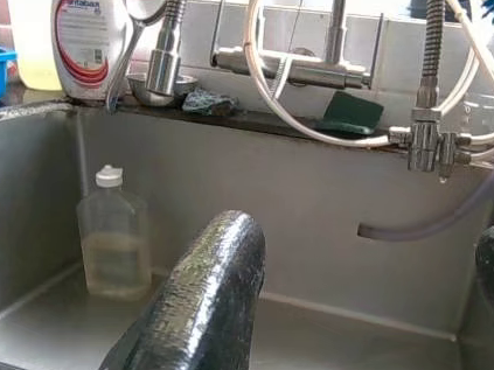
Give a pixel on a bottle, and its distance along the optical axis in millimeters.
[115, 235], 568 mm
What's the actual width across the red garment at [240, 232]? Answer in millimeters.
I can't answer that: there isn't a red garment in the photo.
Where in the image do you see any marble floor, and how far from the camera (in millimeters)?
I can't spot any marble floor.
